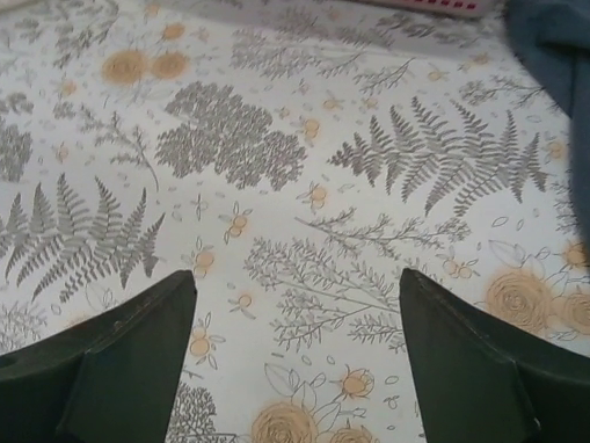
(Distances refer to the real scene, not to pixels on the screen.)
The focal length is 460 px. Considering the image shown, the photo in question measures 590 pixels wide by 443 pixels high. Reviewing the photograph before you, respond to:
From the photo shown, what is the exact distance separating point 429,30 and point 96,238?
1.043ft

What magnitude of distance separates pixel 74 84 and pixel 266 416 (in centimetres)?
32.1

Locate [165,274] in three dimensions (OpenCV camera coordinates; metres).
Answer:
(-0.092, 0.037, 0.323)

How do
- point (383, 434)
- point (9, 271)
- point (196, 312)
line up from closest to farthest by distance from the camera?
point (383, 434) < point (196, 312) < point (9, 271)

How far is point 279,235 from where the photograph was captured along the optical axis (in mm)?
326

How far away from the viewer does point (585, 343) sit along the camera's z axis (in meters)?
0.279

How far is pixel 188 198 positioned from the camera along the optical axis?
1.130ft

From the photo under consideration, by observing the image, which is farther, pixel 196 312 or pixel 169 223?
pixel 169 223

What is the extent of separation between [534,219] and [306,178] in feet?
0.537

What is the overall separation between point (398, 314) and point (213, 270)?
0.425ft

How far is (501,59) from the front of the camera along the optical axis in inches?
14.42

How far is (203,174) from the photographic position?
351 millimetres

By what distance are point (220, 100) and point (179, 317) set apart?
27.7cm

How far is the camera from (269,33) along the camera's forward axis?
40.0 cm

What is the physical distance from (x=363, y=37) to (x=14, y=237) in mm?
323

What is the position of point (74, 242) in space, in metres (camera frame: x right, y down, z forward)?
(-0.164, 0.016, 0.339)

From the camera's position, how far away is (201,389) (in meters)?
0.291

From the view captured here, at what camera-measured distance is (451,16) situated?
0.388m

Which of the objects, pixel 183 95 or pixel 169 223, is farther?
pixel 183 95

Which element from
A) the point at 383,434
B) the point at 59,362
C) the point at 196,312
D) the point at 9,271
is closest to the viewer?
the point at 59,362

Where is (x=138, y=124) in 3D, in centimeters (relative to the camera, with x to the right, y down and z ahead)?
(-12.9, -8.0, 37.5)

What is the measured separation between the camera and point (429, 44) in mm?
379

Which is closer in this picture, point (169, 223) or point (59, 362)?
point (59, 362)
